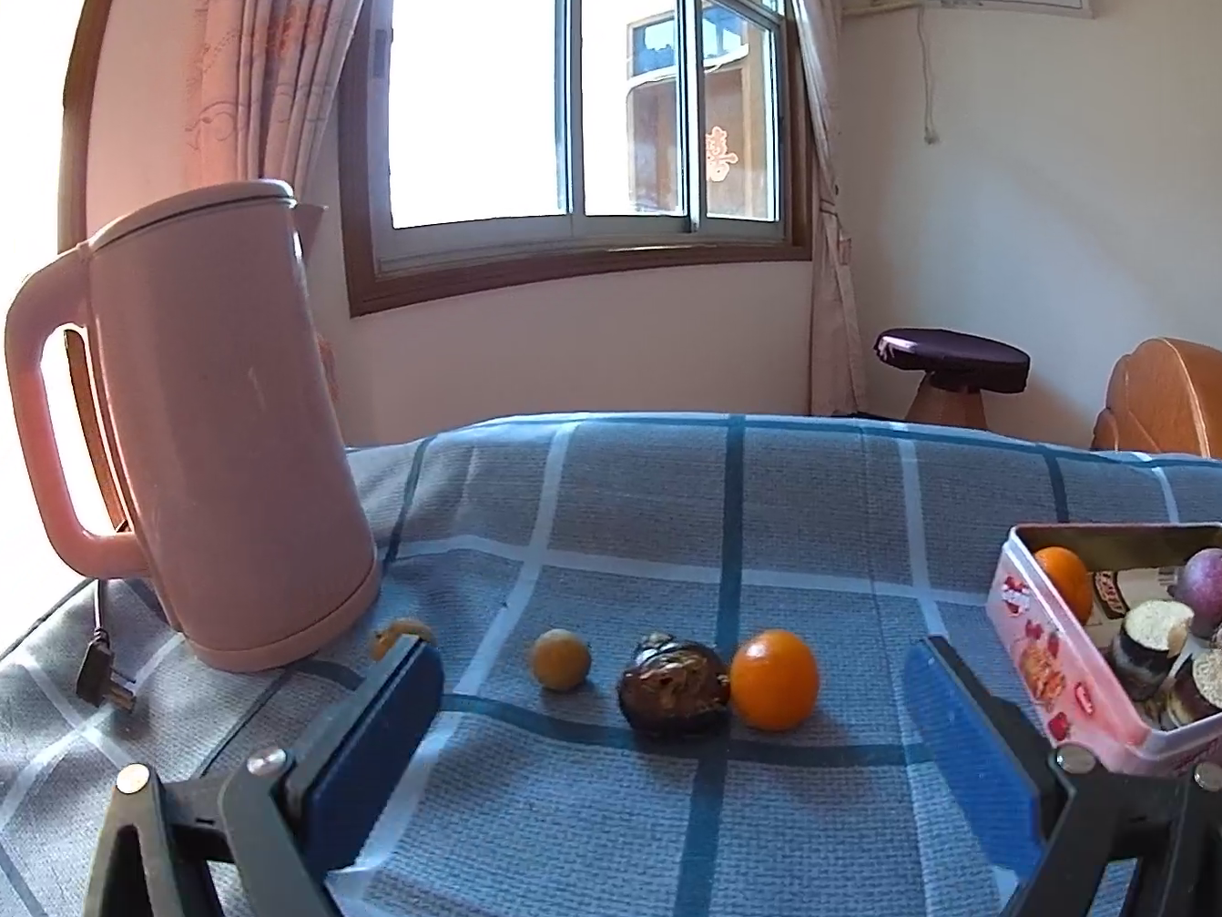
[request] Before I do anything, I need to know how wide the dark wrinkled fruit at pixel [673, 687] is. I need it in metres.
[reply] about 0.041 metres
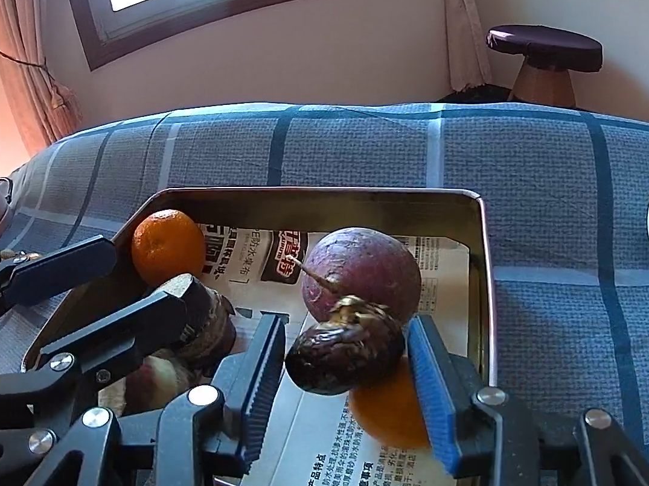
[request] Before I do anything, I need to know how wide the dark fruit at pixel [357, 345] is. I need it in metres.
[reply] about 0.024 metres
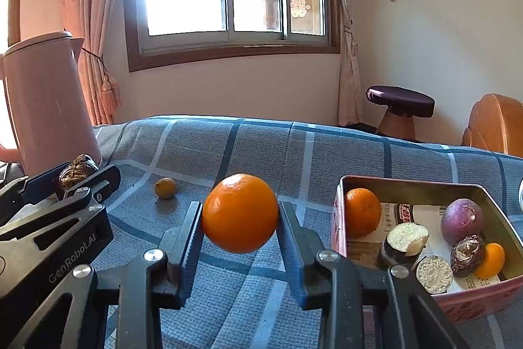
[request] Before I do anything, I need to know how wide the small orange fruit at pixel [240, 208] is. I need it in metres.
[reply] about 0.035 metres
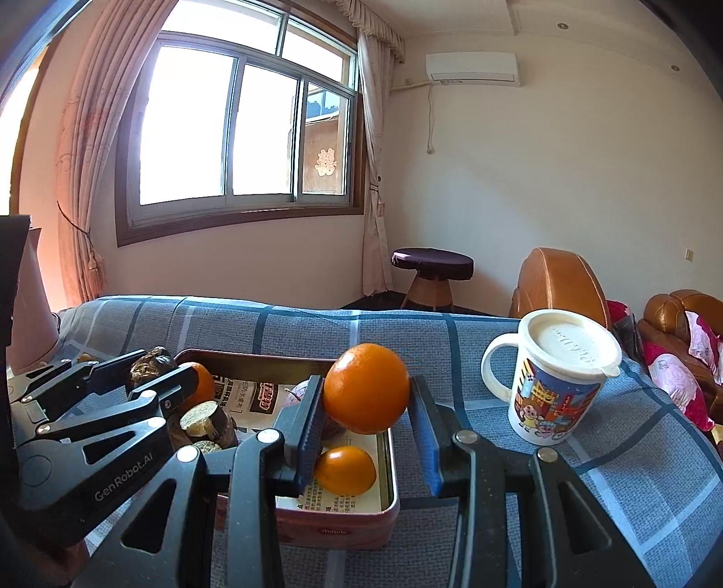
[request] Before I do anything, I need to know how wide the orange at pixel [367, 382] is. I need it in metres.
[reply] about 0.034 metres
